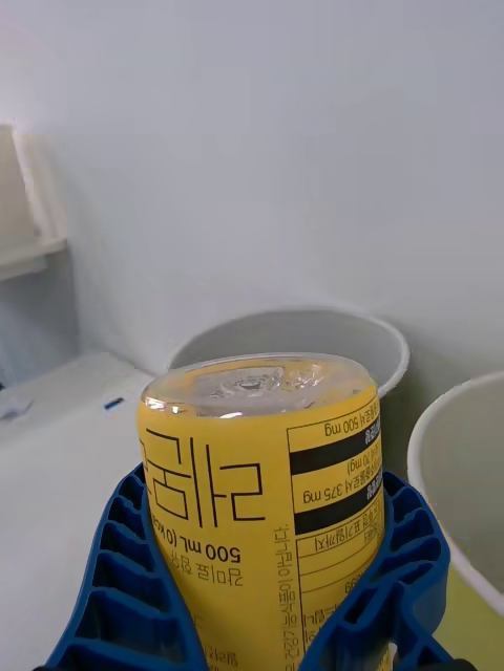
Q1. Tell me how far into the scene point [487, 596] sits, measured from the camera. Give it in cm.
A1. 15.4 centimeters

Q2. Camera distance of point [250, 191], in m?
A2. 0.450 meters

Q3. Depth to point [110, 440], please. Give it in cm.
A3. 58.3 centimeters

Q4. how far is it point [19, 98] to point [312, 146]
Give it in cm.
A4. 62.6 centimeters

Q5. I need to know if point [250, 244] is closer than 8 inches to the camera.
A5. No

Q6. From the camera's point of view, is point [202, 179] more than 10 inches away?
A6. Yes

